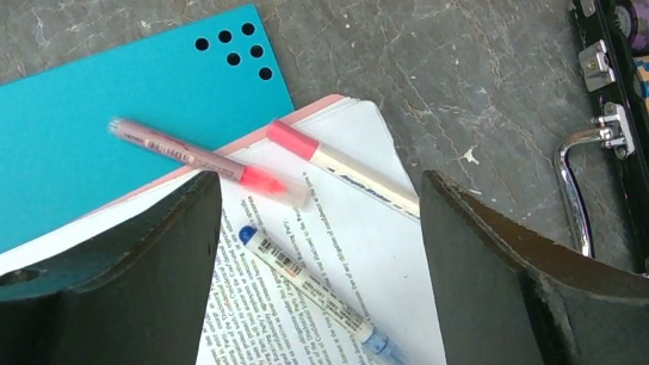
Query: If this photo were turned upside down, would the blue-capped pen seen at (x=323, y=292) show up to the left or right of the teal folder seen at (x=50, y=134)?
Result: left
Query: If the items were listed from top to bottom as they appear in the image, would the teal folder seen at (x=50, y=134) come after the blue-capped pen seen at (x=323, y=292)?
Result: no
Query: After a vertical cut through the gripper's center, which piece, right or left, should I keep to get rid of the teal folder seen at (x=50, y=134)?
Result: right
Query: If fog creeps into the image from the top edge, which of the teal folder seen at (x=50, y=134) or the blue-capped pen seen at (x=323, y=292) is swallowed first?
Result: the teal folder
